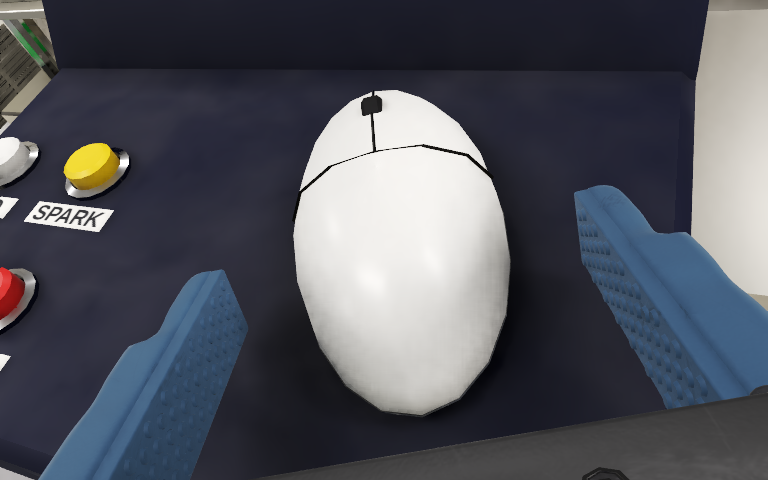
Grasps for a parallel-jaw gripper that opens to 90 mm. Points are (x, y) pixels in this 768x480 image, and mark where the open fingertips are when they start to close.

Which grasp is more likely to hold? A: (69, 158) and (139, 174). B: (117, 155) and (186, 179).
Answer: A

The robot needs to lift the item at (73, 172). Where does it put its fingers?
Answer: [[52, 205], [143, 140]]

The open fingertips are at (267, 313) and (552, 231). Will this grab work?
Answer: Yes

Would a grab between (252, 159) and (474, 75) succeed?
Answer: No

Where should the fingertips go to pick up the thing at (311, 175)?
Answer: [[269, 288], [539, 203]]

